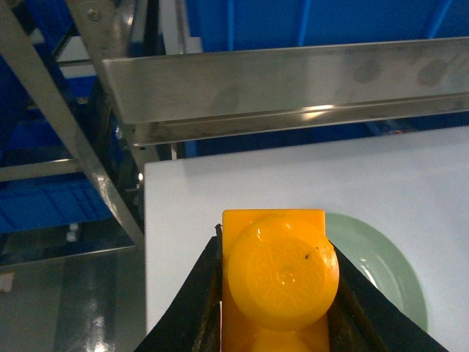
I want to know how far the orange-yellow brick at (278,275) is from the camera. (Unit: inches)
2.6 inches or so.
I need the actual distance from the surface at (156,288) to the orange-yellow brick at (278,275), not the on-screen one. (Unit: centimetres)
27.6 centimetres or so.
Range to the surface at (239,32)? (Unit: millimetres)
I'd estimate 250 millimetres.
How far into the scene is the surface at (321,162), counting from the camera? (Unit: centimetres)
Estimated at 40.8 centimetres.
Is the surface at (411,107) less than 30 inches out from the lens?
Yes.
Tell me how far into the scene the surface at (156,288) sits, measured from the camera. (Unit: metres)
It's roughly 0.309 metres from the lens.
